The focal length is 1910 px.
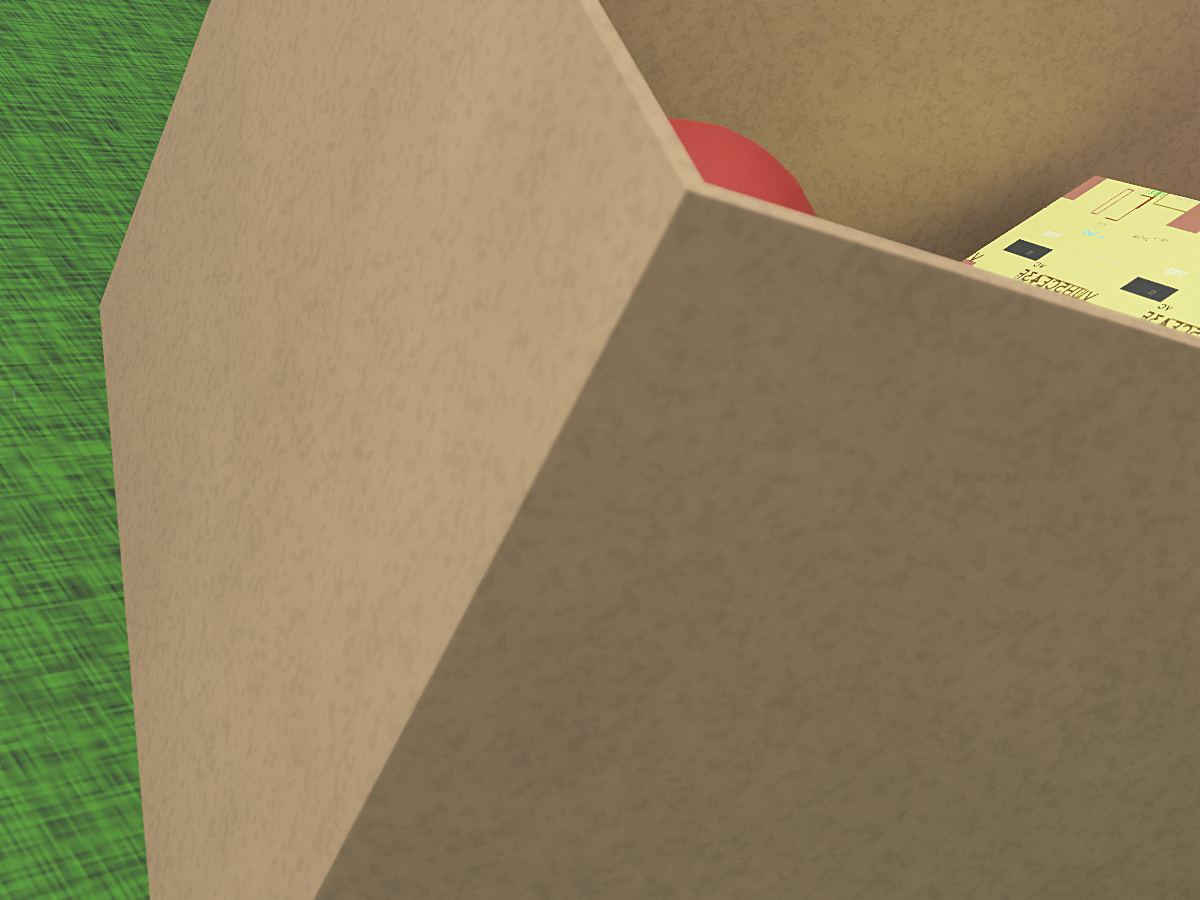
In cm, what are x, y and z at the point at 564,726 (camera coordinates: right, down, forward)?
(-0.6, 4.5, 31.4)

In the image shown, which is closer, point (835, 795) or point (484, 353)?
point (484, 353)

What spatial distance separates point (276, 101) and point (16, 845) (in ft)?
0.59

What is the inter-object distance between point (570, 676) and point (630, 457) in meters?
0.04

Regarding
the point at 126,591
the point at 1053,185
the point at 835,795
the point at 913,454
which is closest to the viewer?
the point at 913,454

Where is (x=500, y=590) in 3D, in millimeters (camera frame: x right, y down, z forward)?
(-15, 21, 292)

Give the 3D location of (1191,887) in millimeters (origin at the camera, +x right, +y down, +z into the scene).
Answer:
(120, 89, 389)

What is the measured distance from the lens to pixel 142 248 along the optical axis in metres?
0.55

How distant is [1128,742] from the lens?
35.5 centimetres

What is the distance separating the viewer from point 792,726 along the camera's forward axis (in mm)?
328

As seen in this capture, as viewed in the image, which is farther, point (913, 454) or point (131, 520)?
point (131, 520)

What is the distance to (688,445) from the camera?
284mm

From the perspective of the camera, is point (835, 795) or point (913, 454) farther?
point (835, 795)

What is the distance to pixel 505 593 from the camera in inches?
11.54

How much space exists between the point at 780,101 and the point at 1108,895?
29.8cm

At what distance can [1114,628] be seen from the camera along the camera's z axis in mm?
334

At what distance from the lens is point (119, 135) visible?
2.249ft

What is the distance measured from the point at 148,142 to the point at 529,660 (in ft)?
1.45

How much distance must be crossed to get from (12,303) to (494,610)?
32.5 cm

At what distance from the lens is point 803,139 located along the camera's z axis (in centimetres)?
61.2

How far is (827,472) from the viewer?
11.59 inches

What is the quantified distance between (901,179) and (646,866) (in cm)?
34.4

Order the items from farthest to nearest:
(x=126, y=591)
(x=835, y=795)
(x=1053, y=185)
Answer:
(x=1053, y=185) → (x=126, y=591) → (x=835, y=795)
